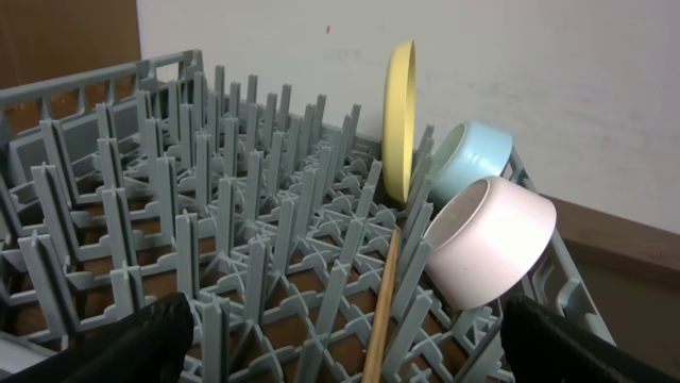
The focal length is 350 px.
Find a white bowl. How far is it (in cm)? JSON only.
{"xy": [490, 232], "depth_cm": 24.5}
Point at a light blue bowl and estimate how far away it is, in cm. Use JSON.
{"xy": [471, 157], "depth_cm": 36.3}
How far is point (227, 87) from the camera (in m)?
0.633
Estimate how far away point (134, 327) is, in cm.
7.2
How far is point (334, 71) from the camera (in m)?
0.580
